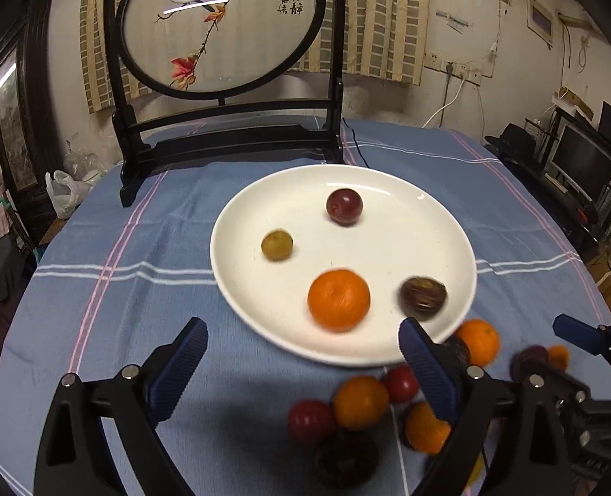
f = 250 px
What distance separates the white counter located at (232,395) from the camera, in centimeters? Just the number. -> Not in this picture
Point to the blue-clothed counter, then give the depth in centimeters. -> (144,270), 22.0 cm
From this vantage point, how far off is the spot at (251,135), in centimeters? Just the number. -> 35.5
